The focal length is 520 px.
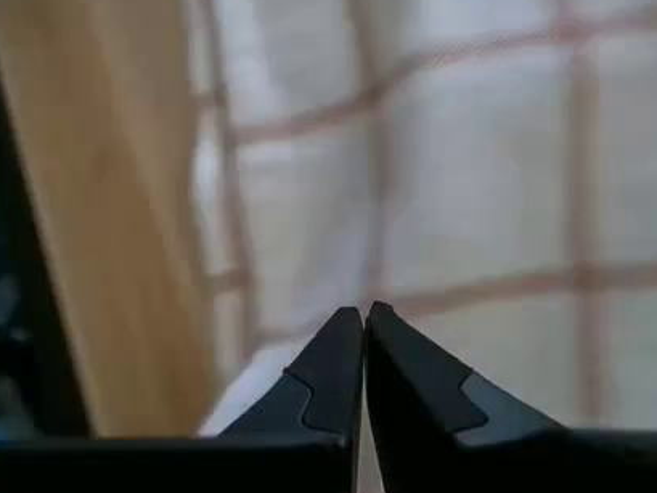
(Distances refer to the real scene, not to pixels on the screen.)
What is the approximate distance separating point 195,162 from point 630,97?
0.424 ft

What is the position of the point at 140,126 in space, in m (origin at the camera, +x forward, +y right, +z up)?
(0.183, -0.067, 0.043)

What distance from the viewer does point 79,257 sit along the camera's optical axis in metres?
0.188

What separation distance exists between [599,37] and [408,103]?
52mm

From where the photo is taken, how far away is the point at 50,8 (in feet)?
0.660

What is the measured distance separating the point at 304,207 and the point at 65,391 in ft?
0.368

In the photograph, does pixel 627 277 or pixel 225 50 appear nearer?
pixel 627 277

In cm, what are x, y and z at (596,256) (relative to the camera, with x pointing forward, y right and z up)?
(13.4, 6.8, -0.2)

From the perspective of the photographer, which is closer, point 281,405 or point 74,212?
point 281,405

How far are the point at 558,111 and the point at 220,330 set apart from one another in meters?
0.118

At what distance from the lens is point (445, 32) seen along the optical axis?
0.491 feet

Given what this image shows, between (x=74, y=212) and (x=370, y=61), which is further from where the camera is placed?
(x=74, y=212)

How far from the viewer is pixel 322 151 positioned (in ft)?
0.532

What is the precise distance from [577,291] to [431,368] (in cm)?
7.7

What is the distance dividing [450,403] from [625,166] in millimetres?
99

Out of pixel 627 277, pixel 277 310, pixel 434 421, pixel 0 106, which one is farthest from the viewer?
pixel 0 106

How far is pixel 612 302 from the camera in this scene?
13.2 cm

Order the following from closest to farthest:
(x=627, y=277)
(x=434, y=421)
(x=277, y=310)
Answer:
(x=434, y=421) < (x=627, y=277) < (x=277, y=310)

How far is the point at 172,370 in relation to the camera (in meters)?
0.172

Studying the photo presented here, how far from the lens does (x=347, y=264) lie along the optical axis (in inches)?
6.18

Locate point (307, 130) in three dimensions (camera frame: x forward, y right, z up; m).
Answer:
(0.162, -0.007, 0.036)

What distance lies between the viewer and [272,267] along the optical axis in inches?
6.44

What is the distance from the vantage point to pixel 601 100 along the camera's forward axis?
0.136 m
